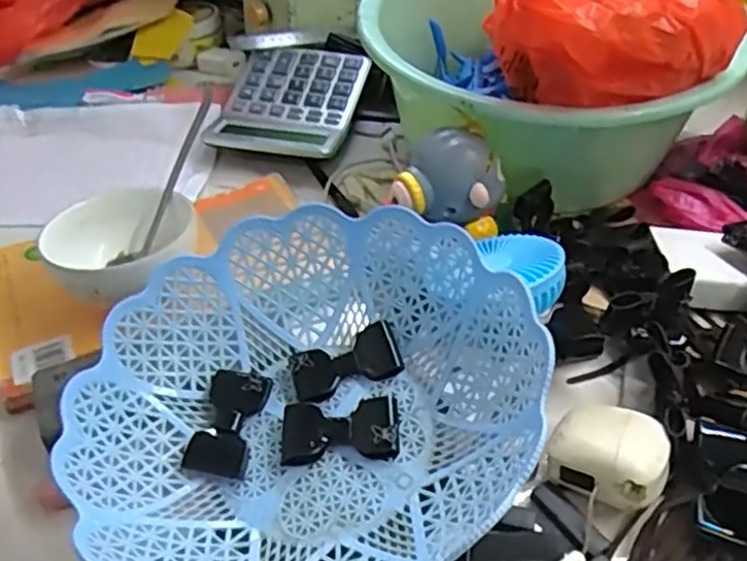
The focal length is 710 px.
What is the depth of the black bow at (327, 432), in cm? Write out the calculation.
Opposite edges: (281, 434), (399, 427)
Actual size: about 6.6 cm
Size in pixels = sqrt((399 - 281)^2 + (434 - 427)^2) = 118 px
Distance = focal length * actual size / size in pixels = 710 * 6.6 / 118 = 39.7 cm
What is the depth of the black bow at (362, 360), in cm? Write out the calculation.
Opposite edges: (292, 382), (397, 345)
Actual size: about 6.7 cm
Size in pixels = sqrt((397 - 292)^2 + (382 - 345)^2) = 111 px
Distance = focal length * actual size / size in pixels = 710 * 6.7 / 111 = 42.9 cm
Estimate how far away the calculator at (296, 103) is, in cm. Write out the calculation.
Opposite edges: (204, 130), (350, 129)
Actual size: about 15.0 cm
Size in pixels = sqrt((350 - 204)^2 + (130 - 129)^2) = 146 px
Distance = focal length * actual size / size in pixels = 710 * 15.0 / 146 = 72.9 cm
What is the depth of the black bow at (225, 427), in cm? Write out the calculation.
Opposite edges: (244, 372), (211, 475)
Actual size: about 6.3 cm
Size in pixels = sqrt((244 - 211)^2 + (475 - 372)^2) = 108 px
Distance = focal length * actual size / size in pixels = 710 * 6.3 / 108 = 41.4 cm
